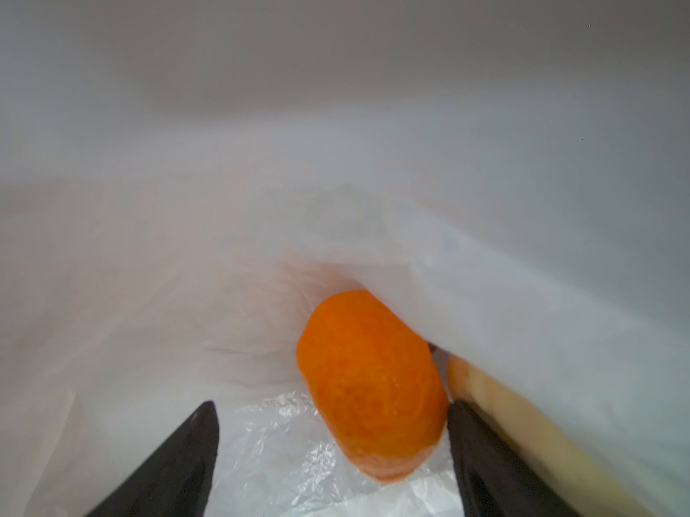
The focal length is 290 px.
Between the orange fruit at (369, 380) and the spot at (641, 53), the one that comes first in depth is the orange fruit at (369, 380).
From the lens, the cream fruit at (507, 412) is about 8cm away.
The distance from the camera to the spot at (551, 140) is 14cm.
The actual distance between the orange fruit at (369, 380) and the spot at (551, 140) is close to 13cm.
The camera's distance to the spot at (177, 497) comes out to 7cm.
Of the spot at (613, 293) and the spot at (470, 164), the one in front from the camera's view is the spot at (613, 293).
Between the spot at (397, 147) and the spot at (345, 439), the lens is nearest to the spot at (345, 439).
